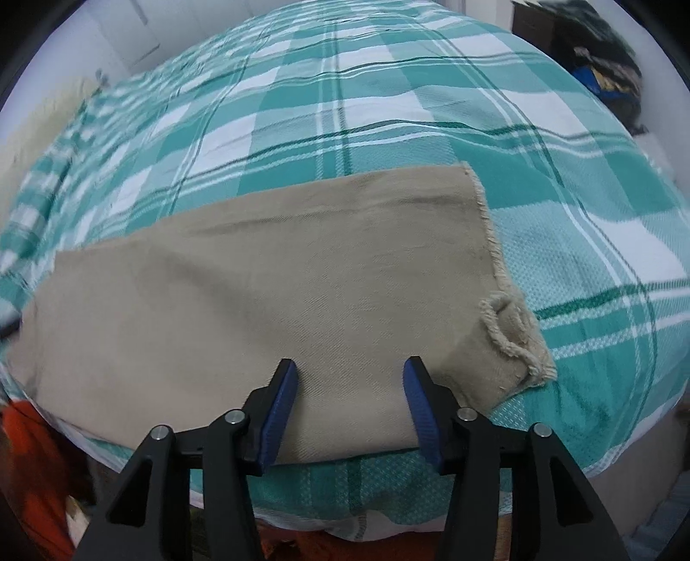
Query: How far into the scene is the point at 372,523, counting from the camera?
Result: Roughly 0.094 metres.
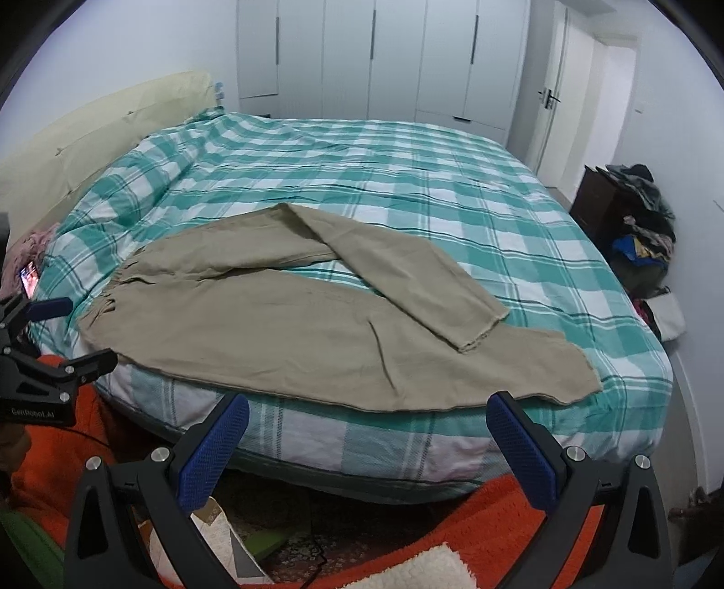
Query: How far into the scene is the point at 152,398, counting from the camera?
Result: Roughly 0.310 metres.
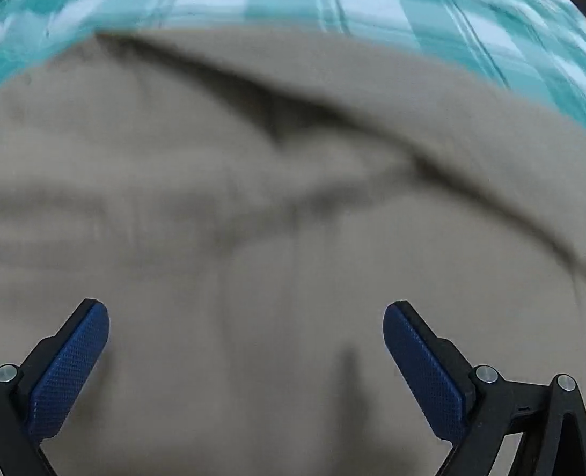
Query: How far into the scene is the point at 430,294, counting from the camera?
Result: Roughly 0.149 metres.
